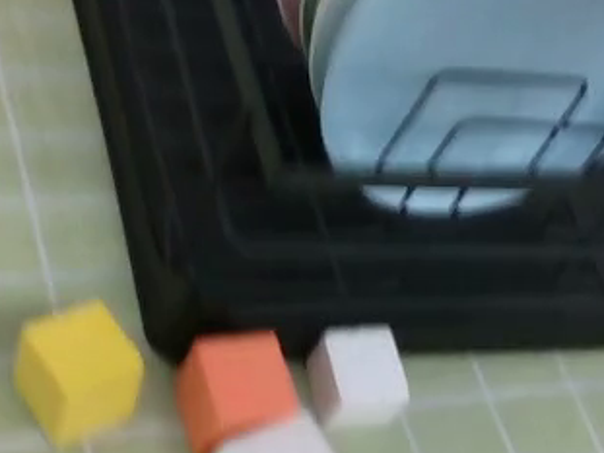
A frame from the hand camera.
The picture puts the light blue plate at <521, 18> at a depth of 53 cm.
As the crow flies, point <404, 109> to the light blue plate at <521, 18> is 6 cm.
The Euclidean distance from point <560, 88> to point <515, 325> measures 12 cm.
